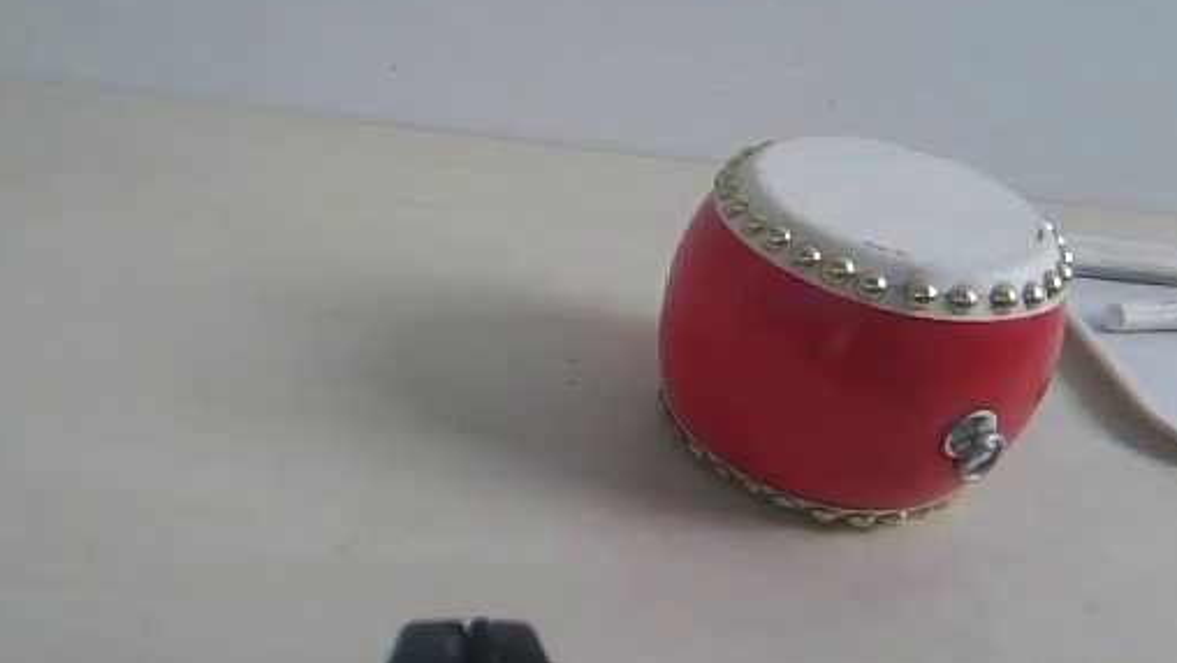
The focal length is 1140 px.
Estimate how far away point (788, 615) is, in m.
0.373
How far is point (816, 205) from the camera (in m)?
0.371
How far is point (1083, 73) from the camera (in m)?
0.613
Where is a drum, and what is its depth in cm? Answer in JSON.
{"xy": [865, 314], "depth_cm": 35.3}
